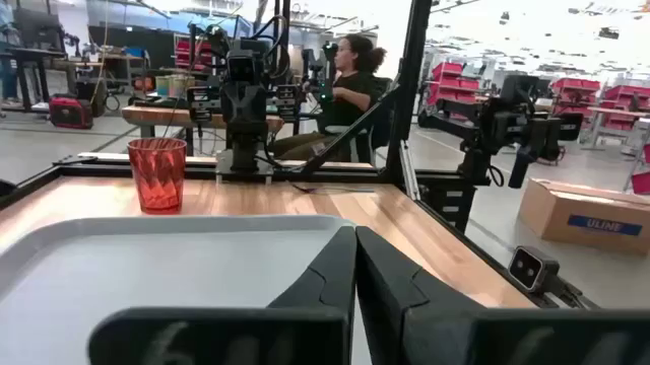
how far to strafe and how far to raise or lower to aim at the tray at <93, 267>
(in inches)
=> Left by 11.6in, down by 6.8in
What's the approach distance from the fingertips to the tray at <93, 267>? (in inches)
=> 9.5in
